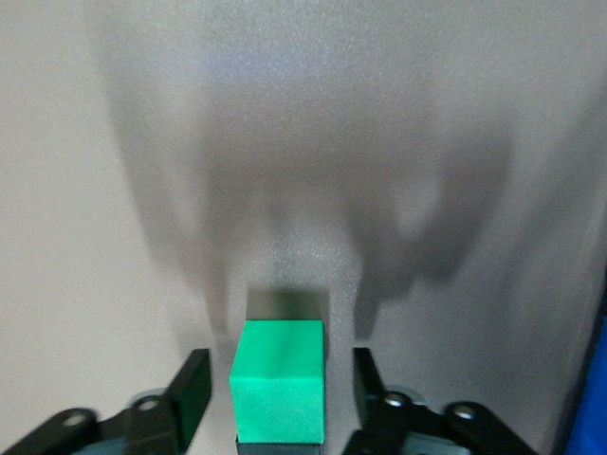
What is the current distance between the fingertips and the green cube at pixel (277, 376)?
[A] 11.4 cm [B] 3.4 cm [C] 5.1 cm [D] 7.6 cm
B
